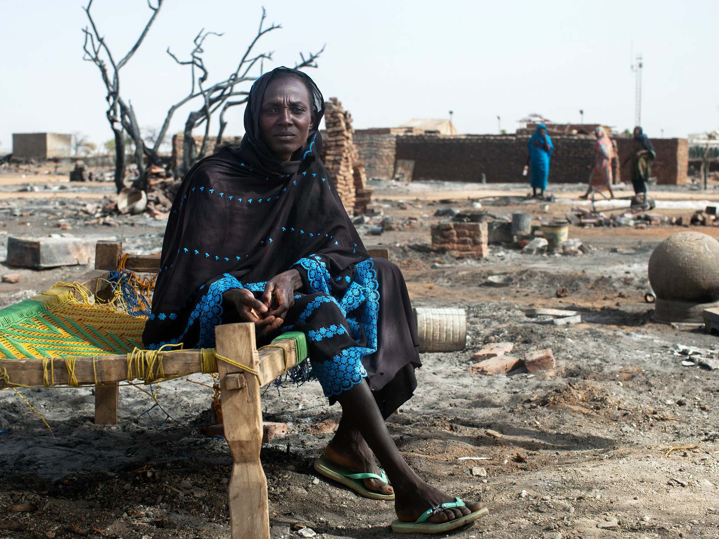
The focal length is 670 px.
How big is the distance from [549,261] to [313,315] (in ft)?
24.2

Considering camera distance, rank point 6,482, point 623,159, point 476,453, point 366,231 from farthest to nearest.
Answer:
point 623,159
point 366,231
point 476,453
point 6,482

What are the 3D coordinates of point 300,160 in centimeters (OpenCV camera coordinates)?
(-25, -46, 281)

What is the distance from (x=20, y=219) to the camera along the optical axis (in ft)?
43.6

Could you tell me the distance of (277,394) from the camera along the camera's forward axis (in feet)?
12.3

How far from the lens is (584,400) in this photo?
3.58m

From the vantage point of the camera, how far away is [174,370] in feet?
6.57

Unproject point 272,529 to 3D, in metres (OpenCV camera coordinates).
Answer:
(-0.28, 0.84, 2.16)

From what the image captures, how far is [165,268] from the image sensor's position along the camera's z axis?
2.56m

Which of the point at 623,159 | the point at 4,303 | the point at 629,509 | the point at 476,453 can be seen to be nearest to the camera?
the point at 629,509

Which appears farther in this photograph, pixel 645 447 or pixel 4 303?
pixel 4 303

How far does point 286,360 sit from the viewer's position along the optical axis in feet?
6.80

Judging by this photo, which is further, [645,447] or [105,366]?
[645,447]

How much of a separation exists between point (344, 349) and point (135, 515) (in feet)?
2.89

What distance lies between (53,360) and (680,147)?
28153mm

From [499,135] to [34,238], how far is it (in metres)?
24.5

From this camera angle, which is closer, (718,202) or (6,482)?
(6,482)

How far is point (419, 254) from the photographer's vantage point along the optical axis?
30.8 feet

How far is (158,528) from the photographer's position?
212cm

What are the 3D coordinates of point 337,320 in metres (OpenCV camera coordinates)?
(-0.08, 0.17, 2.24)

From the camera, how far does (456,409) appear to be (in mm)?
3567

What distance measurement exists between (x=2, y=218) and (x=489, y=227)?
969 centimetres

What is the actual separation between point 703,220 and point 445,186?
47.2ft
